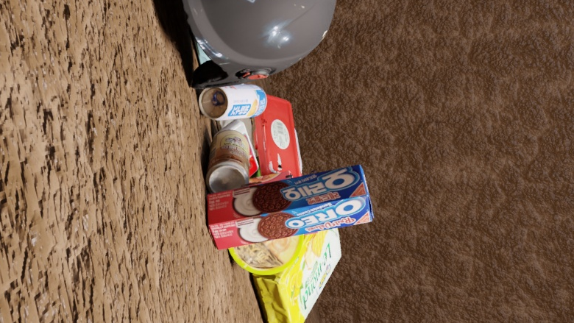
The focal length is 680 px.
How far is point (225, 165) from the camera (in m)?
0.92
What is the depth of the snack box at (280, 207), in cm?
86.7
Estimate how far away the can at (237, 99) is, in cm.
102.6
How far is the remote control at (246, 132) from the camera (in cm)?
109.0
